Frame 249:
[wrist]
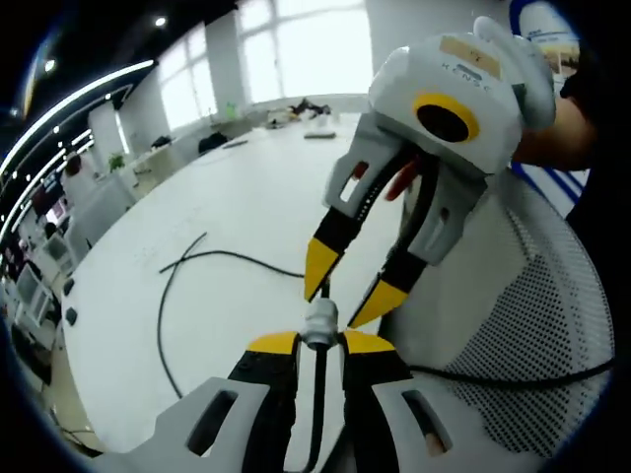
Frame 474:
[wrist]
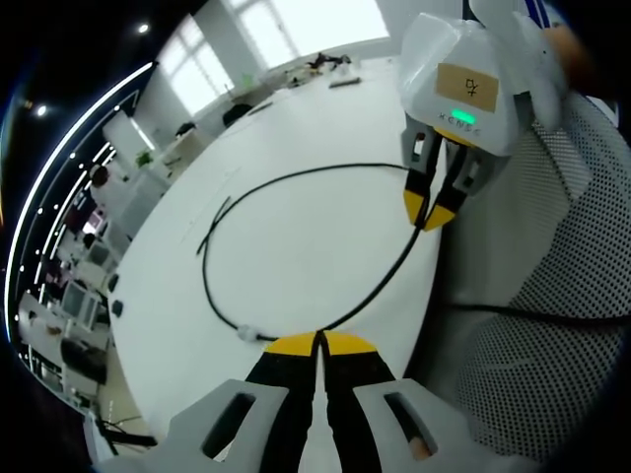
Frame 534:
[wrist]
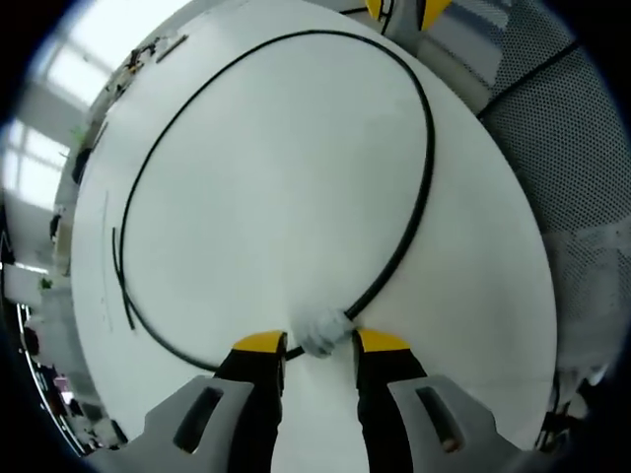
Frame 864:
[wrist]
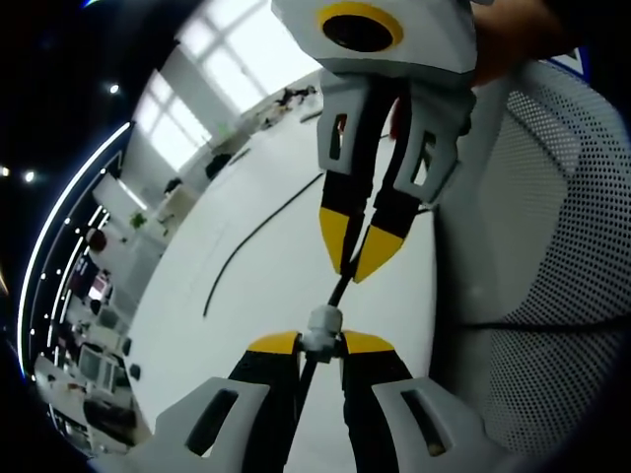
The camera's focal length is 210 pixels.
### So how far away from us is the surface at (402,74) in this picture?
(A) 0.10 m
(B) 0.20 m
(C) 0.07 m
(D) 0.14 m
(C)

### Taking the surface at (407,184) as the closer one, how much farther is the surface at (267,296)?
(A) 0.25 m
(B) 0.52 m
(A)

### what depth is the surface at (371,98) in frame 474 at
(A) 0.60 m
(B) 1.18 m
(A)

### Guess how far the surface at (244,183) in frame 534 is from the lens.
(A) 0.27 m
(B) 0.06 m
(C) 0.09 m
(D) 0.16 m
(D)

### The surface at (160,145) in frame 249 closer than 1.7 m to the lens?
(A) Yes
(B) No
(B)

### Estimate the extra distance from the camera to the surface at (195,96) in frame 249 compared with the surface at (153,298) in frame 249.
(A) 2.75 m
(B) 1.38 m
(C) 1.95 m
(C)

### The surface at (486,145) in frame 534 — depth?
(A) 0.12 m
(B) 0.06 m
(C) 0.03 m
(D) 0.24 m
(A)

